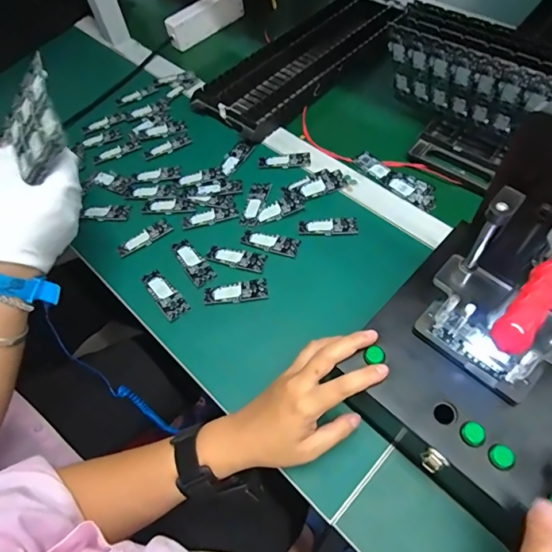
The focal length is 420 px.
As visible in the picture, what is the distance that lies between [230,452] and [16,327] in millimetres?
234

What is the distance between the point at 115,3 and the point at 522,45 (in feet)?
2.33

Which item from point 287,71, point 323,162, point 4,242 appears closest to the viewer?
point 4,242

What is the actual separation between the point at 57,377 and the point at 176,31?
25.32 inches

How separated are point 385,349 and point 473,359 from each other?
0.07m

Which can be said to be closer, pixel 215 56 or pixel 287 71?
pixel 287 71

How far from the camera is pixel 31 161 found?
0.41 meters

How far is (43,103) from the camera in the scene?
1.324 ft

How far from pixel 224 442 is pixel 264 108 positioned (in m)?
0.49

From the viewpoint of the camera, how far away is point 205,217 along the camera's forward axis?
562 mm

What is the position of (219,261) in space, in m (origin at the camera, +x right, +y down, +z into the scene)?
(-0.070, -0.019, 0.520)

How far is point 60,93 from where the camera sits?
1.02m

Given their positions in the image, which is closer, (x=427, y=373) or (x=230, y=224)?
(x=427, y=373)

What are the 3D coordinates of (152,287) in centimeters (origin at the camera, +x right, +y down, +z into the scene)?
(-14.7, 1.4, 50.6)

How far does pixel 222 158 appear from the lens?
61.7cm

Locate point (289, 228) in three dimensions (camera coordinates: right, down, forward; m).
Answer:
(0.017, -0.061, 0.538)

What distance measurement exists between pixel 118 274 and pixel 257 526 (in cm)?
37.4

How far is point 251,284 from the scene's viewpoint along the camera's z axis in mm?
500

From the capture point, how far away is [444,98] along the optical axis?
0.57 meters

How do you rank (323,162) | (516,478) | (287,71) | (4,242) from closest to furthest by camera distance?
(516,478)
(4,242)
(323,162)
(287,71)

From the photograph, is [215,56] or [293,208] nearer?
[293,208]

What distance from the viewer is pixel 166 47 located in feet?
2.65

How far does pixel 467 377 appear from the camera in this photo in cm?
35.0
